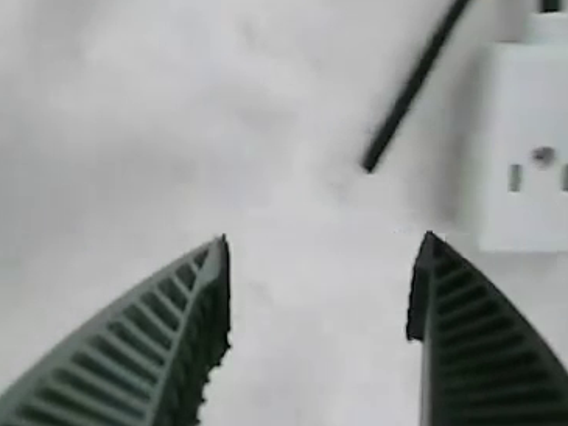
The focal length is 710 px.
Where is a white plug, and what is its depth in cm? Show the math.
Location: (545, 109)
Opposite edges: (528, 250), (552, 14)
Size in pixels = sqrt((552 - 528)**2 + (250 - 14)**2) = 237 px
Actual size ~ 5.4 cm
Distance = focal length * actual size / size in pixels = 710 * 5.4 / 237 = 16.2 cm
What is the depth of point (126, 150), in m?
0.172
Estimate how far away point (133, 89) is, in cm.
16.7
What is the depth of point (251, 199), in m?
0.175
